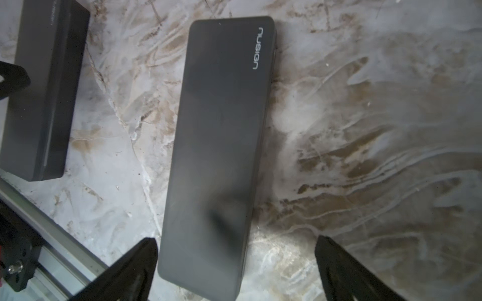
> Find the left/right offset of the black case at (x=230, y=55) relative to the tips of the gripper.
left: 0.7 centimetres
> How far in front of the tool tip does the black case at (x=230, y=55) sit along the gripper's axis, ignoring sideways offset?
Options: 5.0 centimetres | 7.7 centimetres
7.7 centimetres
